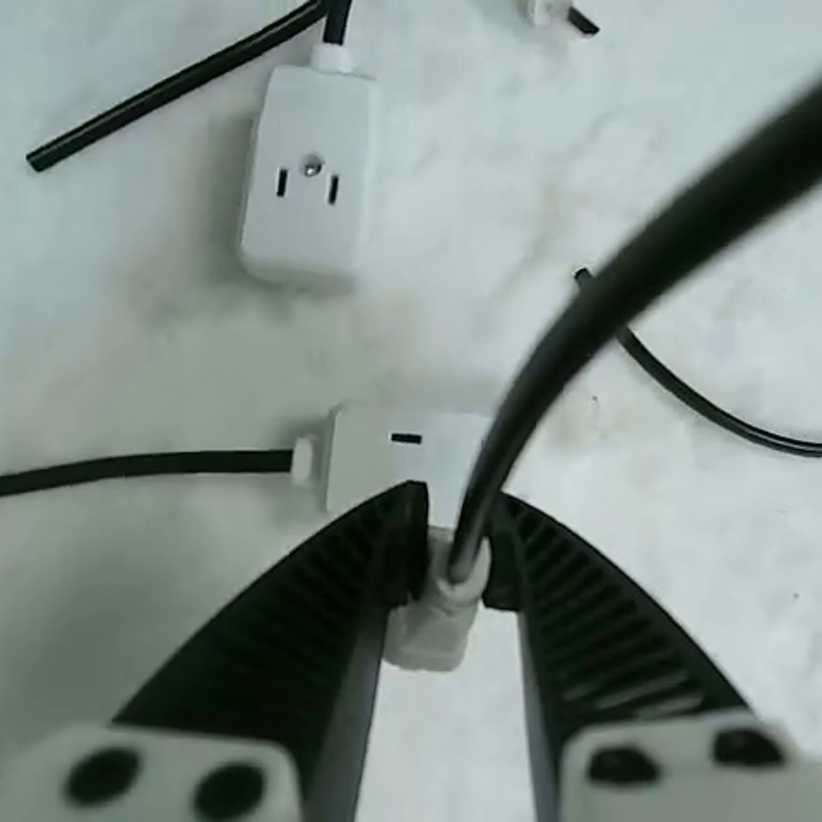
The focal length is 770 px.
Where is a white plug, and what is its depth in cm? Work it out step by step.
Pixel: (312, 163)
Edge pixels: (294, 284), (329, 45)
Size in pixels = √((329 − 294)² + (284 − 45)²) = 242 px
Actual size ≈ 6.0 cm
Distance = focal length × actual size ÷ size in pixels = 770 × 6.0 ÷ 242 = 19.1 cm
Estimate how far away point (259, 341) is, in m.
0.20
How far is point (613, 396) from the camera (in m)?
0.20
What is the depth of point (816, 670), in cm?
19.1
